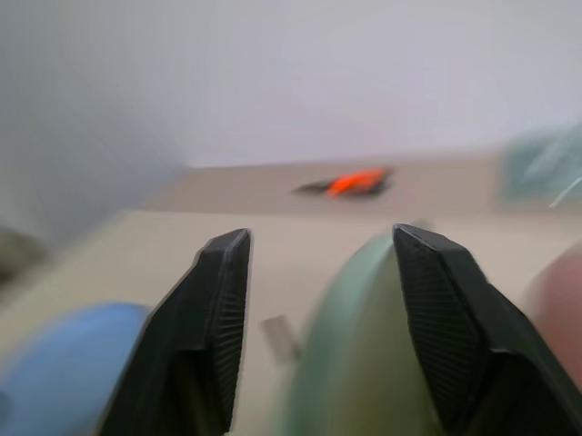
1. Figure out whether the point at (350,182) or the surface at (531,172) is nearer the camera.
The surface at (531,172), I think.
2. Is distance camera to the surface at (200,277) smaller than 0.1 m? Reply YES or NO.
YES
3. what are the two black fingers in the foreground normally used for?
They're used for grasping and holding objects.
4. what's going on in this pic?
A black two-finger gripper is over a pale green curved object on a light tabletop, with blue and pink items at the sides and an orange-and-black object near the back.
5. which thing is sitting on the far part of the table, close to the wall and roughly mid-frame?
an orange-and-black object
